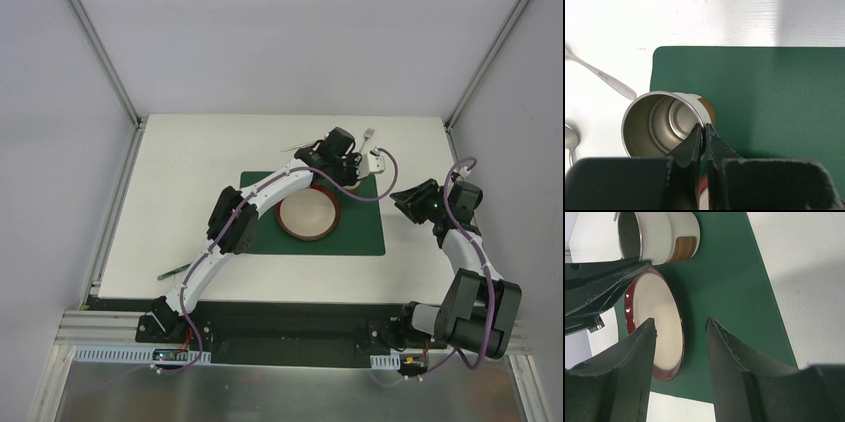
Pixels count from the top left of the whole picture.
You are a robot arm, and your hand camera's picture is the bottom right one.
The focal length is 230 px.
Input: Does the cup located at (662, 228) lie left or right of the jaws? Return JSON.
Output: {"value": "left"}
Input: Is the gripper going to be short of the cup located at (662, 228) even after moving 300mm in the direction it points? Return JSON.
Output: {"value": false}
